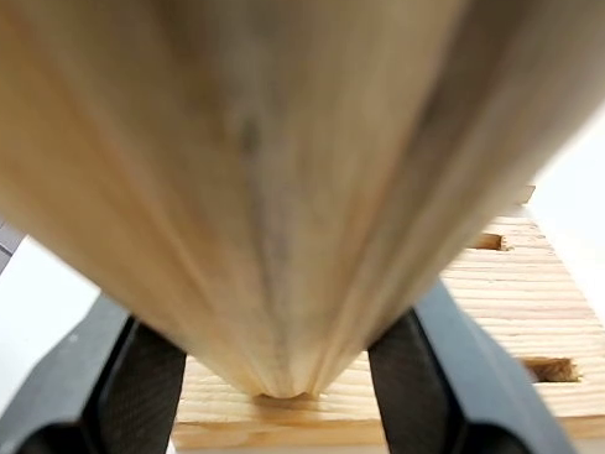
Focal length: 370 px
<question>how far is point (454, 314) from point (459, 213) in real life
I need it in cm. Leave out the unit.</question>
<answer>2.3</answer>
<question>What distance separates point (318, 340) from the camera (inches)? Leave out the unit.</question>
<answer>2.8</answer>
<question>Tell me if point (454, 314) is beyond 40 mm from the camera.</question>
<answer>Yes</answer>
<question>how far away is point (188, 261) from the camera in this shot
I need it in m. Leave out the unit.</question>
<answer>0.054</answer>
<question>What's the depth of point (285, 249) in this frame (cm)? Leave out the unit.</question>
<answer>5.3</answer>
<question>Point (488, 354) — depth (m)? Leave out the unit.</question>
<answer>0.060</answer>
